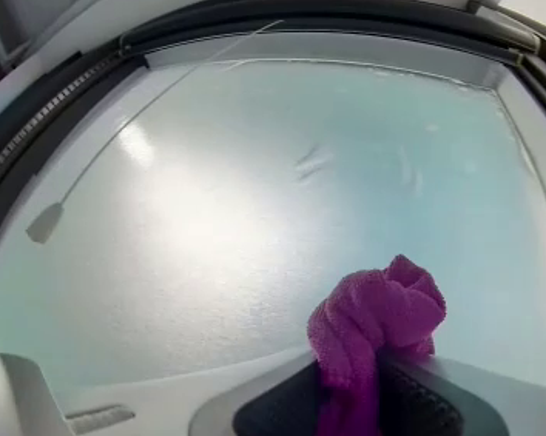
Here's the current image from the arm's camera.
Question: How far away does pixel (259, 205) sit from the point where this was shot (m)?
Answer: 0.205 meters

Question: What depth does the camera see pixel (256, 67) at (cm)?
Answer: 41.3 centimeters

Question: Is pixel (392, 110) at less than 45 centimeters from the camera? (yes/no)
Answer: Yes

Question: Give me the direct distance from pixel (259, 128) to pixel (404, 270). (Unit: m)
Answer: 0.235 meters

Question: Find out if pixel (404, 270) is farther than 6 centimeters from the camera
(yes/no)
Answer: Yes

